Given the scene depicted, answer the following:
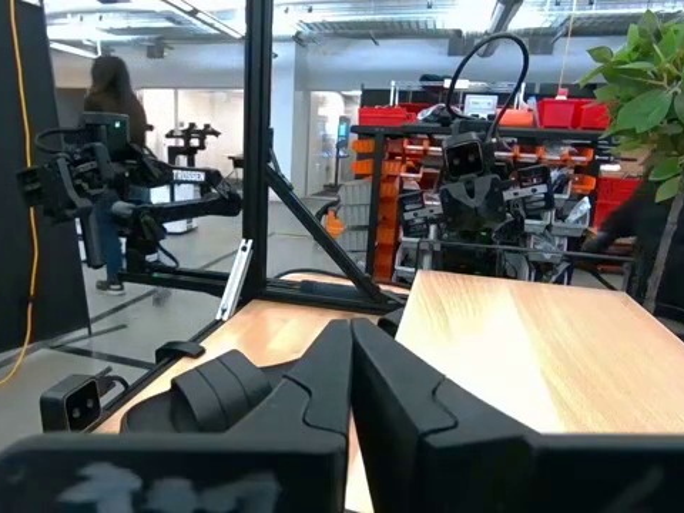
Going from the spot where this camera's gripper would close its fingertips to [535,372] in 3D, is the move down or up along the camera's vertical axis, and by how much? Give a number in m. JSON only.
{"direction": "down", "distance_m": 0.051}

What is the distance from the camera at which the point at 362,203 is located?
2716 mm

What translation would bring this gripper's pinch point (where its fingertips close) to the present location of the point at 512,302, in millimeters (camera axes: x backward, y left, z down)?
(-303, -146, 21)

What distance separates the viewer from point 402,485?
6.7cm

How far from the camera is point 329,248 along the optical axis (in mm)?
768

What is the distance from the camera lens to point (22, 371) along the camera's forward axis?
201.6 centimetres

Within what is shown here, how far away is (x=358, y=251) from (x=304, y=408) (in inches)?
108.18

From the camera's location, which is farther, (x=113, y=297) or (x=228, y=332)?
(x=113, y=297)

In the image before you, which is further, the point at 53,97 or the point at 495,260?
the point at 53,97

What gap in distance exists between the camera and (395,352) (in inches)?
3.34

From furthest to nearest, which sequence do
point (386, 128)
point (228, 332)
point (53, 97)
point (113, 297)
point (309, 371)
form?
point (113, 297), point (386, 128), point (53, 97), point (228, 332), point (309, 371)

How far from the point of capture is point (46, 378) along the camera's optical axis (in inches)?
77.74

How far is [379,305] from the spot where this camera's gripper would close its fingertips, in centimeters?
65.8

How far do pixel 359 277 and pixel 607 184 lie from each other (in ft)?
6.045

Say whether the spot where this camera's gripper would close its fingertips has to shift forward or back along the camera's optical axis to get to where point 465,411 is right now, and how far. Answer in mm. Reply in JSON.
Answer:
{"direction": "back", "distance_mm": 46}

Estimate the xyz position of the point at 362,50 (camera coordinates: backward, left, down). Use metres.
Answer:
(-4.841, -0.203, -2.148)

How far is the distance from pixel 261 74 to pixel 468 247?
0.415 m

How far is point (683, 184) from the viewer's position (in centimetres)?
50.4

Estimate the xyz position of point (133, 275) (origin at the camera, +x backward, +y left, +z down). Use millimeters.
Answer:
(-833, 394, 36)

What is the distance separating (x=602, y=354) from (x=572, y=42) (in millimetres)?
4734

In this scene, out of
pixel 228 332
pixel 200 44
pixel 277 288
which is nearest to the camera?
pixel 228 332

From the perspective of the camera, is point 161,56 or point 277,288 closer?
point 277,288

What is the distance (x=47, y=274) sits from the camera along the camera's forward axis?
209.6 centimetres

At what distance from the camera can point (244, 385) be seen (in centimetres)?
41.4

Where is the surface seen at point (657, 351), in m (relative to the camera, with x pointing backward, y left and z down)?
(-0.330, -0.213, 0.065)

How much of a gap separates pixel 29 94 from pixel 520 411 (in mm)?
2330

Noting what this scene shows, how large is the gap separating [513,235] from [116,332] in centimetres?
231.9
